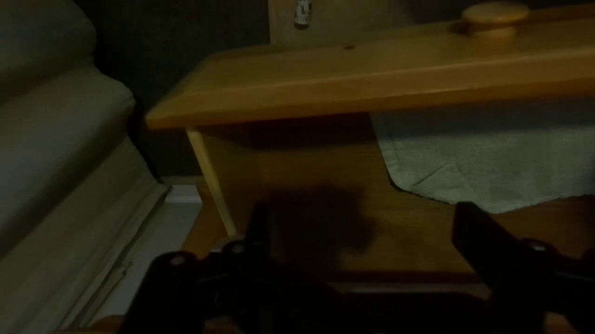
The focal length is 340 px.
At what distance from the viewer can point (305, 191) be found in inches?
18.01

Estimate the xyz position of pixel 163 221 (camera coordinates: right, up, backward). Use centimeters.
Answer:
(-46.4, -17.8, -116.4)

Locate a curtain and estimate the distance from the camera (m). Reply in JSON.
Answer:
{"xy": [60, 153], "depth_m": 0.814}

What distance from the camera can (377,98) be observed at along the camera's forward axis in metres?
0.232

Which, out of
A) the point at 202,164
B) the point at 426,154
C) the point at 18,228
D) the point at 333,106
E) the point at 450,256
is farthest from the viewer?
the point at 18,228

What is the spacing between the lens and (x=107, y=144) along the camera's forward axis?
39.50 inches

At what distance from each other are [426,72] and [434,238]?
29.9 cm

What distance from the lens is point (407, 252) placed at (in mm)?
491

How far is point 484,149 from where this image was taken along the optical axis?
38.8 cm

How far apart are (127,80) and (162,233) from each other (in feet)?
1.651

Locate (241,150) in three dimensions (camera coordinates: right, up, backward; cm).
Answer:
(-6.6, 2.1, -38.5)

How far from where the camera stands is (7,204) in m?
0.689

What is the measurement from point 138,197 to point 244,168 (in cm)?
89.9

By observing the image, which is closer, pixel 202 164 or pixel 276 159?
pixel 202 164

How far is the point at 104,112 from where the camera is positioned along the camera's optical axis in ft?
3.176

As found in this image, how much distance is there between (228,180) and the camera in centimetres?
34.0

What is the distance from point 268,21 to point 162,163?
656 mm

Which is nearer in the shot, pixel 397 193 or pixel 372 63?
pixel 372 63
